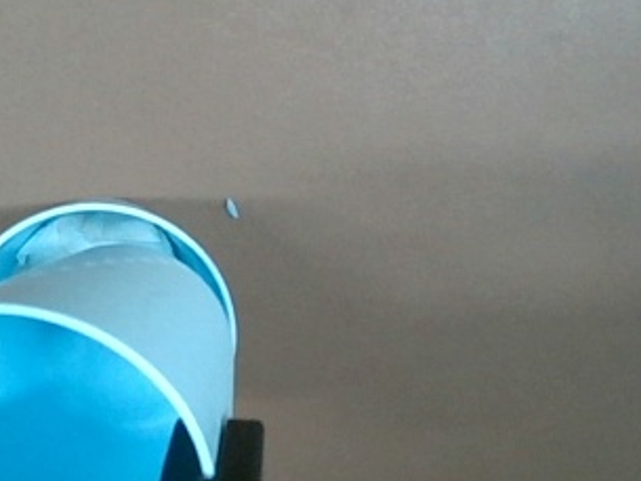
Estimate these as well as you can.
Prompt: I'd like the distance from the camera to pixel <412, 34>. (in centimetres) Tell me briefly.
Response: 30.4 cm or so.

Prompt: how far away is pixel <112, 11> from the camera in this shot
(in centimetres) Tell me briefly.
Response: The camera is 27.8 cm from pixel <112, 11>.

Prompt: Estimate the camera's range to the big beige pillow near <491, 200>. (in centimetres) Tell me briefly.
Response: No big beige pillow in view, so I can't say.

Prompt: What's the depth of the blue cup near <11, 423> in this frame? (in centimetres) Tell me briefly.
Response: 18.7 cm, roughly.

